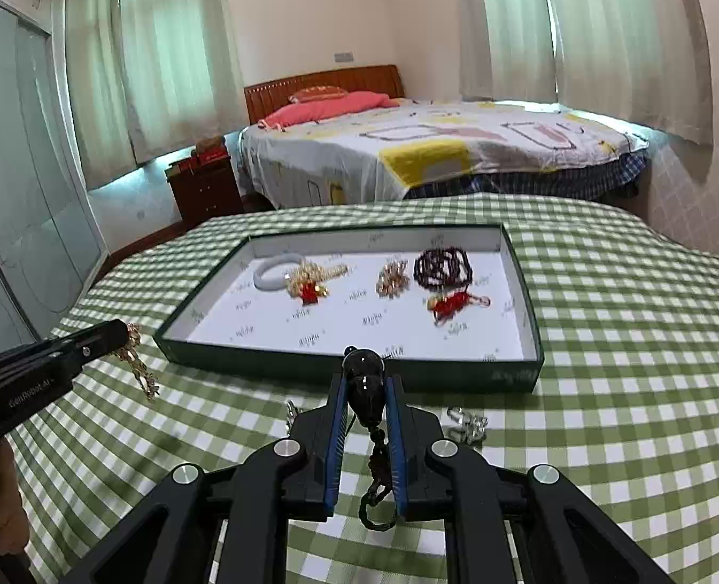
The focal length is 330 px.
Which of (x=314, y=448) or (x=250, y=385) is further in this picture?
(x=250, y=385)

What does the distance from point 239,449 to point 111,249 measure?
278.0cm

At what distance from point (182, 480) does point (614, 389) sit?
0.871 feet

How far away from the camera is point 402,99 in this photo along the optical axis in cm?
237.6

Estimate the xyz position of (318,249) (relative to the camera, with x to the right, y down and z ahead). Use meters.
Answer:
(-0.052, -0.055, 0.417)

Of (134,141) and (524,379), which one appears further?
(134,141)

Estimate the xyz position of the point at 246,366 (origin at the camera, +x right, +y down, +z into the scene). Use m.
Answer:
(-0.092, 0.060, 0.252)

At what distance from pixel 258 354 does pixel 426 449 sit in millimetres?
185

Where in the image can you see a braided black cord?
[364,382]

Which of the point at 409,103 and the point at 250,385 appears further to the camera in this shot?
the point at 409,103

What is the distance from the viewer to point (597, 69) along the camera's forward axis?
3.243 feet

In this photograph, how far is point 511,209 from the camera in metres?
0.49

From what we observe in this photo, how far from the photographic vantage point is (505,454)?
0.17 metres

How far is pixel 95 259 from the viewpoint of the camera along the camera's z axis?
191.2 cm

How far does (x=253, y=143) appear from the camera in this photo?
1782 mm

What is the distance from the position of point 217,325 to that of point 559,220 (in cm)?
50.7

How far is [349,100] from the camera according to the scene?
204.6cm

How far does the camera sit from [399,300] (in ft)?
1.03
